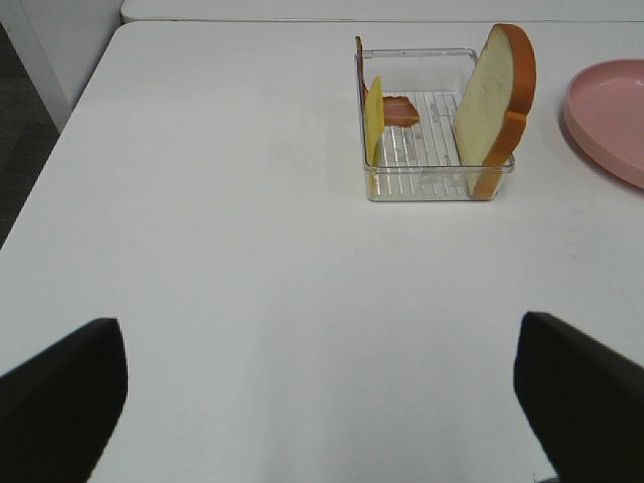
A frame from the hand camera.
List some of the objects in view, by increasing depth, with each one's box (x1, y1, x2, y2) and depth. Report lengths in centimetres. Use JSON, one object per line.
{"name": "bread slice", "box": [454, 24, 536, 197], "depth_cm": 43.7}
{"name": "yellow cheese slice", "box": [364, 76, 384, 166], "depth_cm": 46.4}
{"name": "pink plate", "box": [564, 59, 644, 188], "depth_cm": 55.3}
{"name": "reddish-brown food slice", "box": [383, 97, 420, 127], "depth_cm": 55.7}

